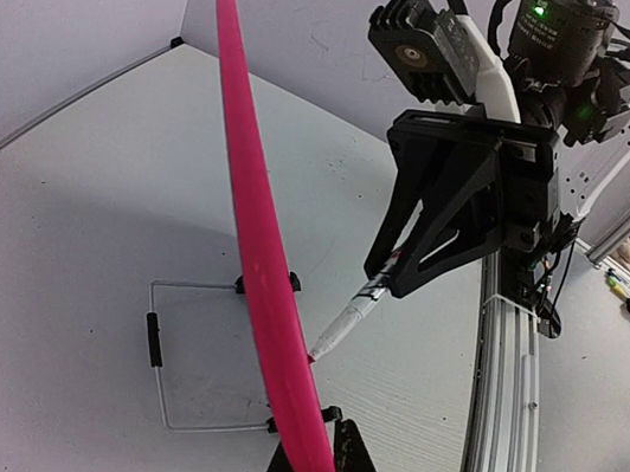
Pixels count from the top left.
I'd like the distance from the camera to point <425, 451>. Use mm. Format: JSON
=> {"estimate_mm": 389}
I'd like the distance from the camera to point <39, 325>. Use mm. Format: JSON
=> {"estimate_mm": 328}
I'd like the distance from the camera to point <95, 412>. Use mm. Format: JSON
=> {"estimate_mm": 303}
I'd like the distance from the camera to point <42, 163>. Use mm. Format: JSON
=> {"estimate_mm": 444}
